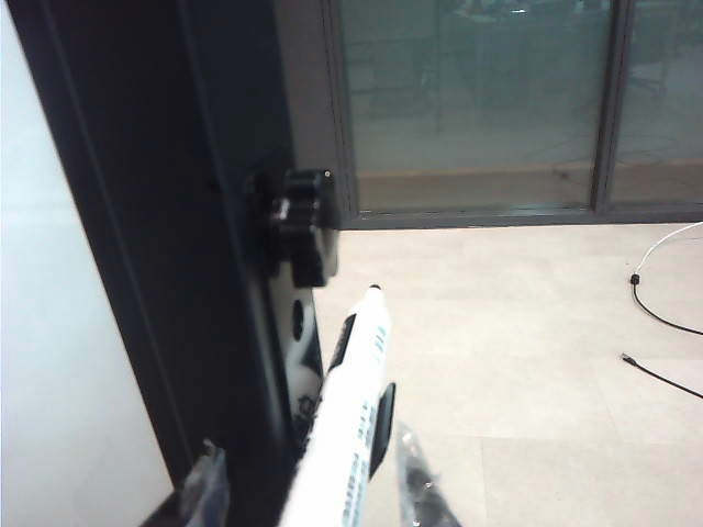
Give me the difference in range between the spot at pixel (600, 172) and the pen at (349, 423), the first being farther. (in feet) Just the number.
6.2
Give me the difference in range between the spot at pixel (526, 206) and the spot at pixel (601, 474), the first being farther. (in feet) Just the number.
3.4
Give me the difference in range between the spot at pixel (480, 246) and the spot at pixel (605, 411), the first being farther. (in feet) Just the number.
2.7
Give me the difference in range between the spot at pixel (353, 211) and the spot at pixel (293, 447), the first being farther. (in feet) Just the number.
6.8
Can you estimate how far the pen at (349, 423) is from the spot at pixel (480, 246), in feet? Just the number.
6.6
Estimate, in the real 3D scene, the distance from the spot at pixel (526, 206) to the spot at pixel (353, 211). (in feet) Just the number.
2.4
